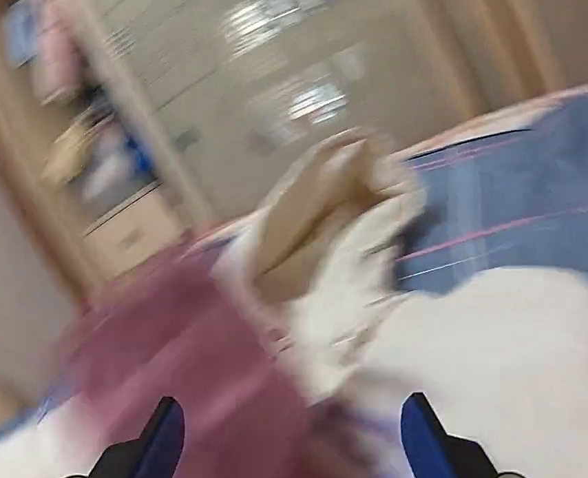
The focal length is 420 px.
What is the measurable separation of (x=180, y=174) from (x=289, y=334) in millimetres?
909

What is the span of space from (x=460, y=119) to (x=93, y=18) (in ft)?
3.429

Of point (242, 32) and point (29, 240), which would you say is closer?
point (242, 32)

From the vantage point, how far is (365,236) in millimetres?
480

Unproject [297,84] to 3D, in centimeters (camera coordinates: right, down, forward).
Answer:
(0.9, -38.3, 99.6)

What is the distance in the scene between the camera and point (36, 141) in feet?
4.558

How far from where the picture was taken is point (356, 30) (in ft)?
2.955

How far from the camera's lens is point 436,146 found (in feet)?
2.789

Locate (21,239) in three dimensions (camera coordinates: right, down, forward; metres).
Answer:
(-1.620, -0.048, 2.152)

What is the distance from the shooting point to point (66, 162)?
4.296ft

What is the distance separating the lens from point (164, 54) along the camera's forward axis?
3.395ft

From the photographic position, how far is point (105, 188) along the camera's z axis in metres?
1.388

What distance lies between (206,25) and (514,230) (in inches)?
35.48

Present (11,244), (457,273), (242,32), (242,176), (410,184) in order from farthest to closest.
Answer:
1. (11,244)
2. (242,176)
3. (242,32)
4. (410,184)
5. (457,273)

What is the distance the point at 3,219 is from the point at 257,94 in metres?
1.928

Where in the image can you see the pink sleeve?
(219,397)

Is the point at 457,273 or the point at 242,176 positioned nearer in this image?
the point at 457,273

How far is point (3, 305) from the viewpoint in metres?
1.917
